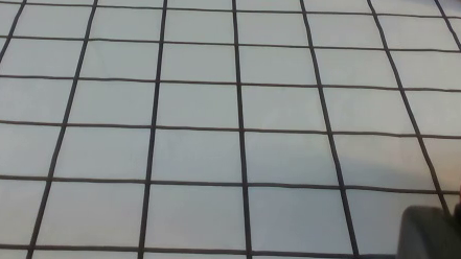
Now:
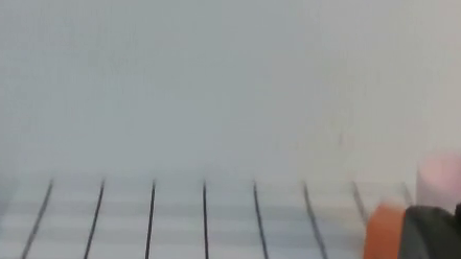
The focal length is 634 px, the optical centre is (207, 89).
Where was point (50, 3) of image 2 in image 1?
out of view
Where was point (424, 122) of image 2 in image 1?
out of view
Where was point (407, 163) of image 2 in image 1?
out of view
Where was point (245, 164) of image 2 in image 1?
out of view
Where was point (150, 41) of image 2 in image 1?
out of view
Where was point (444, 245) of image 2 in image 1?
on the gripper
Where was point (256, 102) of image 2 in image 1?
out of view
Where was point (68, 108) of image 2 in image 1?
out of view
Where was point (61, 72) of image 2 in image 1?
out of view
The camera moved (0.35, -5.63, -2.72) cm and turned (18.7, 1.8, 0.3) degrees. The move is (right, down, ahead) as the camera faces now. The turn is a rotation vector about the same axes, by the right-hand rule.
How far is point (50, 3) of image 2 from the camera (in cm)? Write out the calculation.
In image 1: out of view, so can't triangulate
Depth by eye ≈ 50.8 cm
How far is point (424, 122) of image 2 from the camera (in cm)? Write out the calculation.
In image 1: out of view, so can't triangulate
Depth by eye ≈ 56.6 cm
